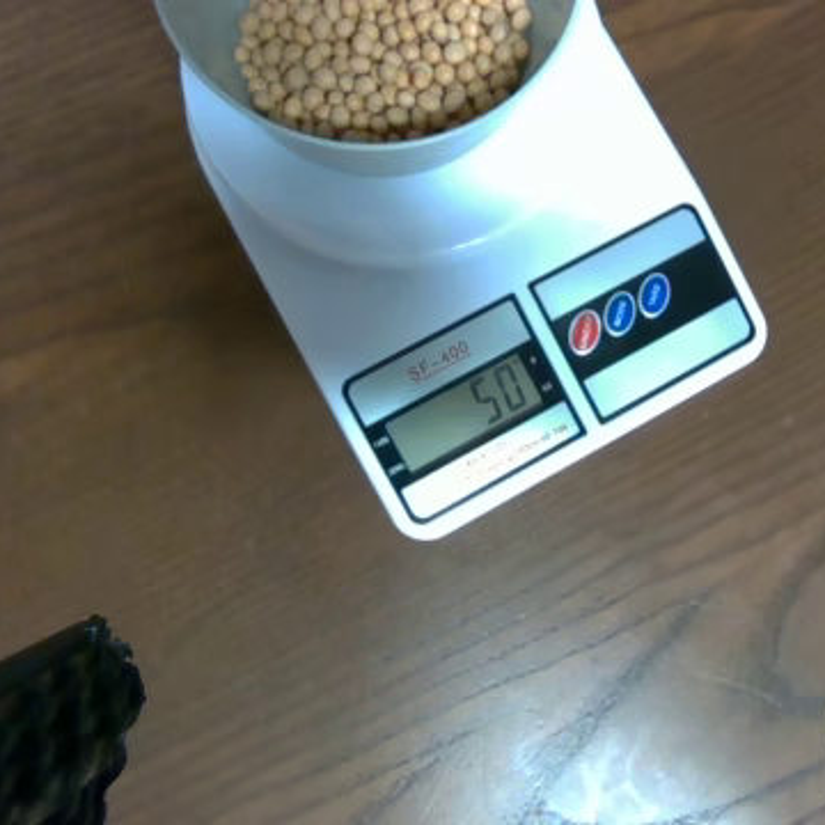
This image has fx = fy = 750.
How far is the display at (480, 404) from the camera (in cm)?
25.7
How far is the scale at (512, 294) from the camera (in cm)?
26.9
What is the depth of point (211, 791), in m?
0.252
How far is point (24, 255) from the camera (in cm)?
26.7
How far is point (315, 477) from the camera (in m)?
0.266
